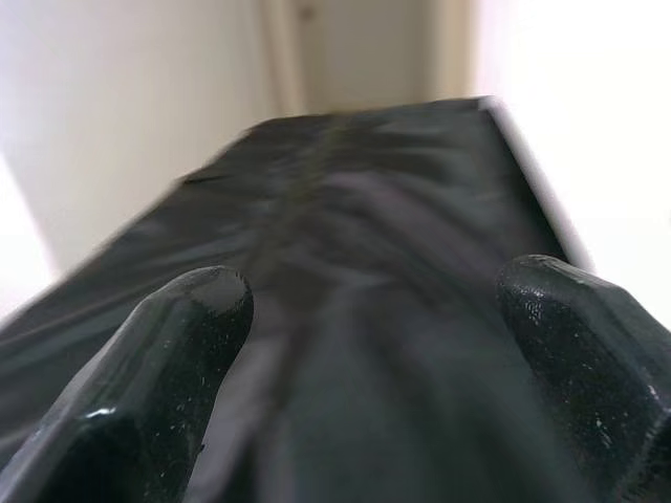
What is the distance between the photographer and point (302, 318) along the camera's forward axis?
21.0cm

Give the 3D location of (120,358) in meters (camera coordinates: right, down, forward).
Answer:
(-0.032, 0.015, 0.062)

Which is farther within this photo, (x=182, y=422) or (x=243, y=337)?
(x=243, y=337)

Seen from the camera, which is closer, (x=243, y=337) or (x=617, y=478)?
(x=617, y=478)

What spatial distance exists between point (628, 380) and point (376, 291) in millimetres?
165

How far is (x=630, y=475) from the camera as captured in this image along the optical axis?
6.0 cm

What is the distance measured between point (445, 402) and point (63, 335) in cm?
18.8

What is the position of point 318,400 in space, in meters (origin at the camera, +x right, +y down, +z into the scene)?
(-0.008, 0.055, 0.161)

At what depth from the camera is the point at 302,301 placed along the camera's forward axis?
22.3 cm

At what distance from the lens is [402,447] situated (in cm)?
13.9

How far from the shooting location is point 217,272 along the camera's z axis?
0.090 m

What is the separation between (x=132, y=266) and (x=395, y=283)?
0.167 meters

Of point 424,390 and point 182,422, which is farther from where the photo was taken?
point 424,390

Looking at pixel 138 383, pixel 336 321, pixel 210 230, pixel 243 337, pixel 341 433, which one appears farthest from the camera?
pixel 210 230

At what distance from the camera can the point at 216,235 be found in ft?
0.998

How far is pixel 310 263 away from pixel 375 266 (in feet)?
0.134

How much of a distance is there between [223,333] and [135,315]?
1.6cm

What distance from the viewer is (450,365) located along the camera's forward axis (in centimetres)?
16.9

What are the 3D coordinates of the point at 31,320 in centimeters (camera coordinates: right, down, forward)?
(-16.5, 3.4, 22.6)

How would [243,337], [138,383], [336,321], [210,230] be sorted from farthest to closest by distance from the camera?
[210,230] > [336,321] > [243,337] > [138,383]

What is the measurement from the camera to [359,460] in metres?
0.137

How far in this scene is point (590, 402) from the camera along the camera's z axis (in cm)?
6.8

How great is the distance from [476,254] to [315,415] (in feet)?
0.462
